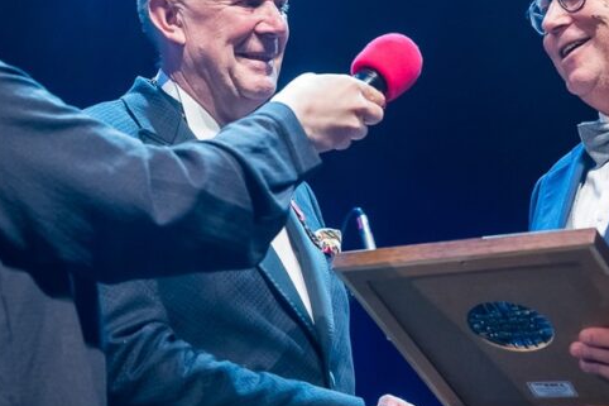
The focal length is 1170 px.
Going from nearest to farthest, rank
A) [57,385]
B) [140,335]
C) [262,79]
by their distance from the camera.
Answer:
[57,385] → [140,335] → [262,79]

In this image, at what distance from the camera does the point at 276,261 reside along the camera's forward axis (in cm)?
243

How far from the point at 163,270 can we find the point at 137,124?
937mm

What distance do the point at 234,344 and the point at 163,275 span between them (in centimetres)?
67

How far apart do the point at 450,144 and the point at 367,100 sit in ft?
16.0

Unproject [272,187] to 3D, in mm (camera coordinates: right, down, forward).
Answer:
(-46, -22, 1675)

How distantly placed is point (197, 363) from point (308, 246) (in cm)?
56

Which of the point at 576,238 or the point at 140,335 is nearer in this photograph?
the point at 576,238

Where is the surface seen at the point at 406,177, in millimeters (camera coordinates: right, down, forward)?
(578, -144, 6679)

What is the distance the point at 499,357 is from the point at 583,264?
15.0 inches

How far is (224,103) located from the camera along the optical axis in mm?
2873

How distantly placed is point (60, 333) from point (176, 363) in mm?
574

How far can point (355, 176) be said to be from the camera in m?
6.56

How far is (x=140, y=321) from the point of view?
86.4 inches

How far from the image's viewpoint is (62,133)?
1.55 m

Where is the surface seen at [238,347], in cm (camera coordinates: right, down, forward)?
(-13, 28, 232)

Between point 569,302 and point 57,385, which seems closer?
point 57,385

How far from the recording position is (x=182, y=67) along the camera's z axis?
2.91m

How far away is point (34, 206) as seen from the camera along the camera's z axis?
152 centimetres

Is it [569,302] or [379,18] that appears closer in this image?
[569,302]

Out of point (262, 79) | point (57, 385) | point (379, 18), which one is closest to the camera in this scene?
point (57, 385)

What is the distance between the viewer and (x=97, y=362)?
1665 mm

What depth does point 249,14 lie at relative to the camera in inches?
113
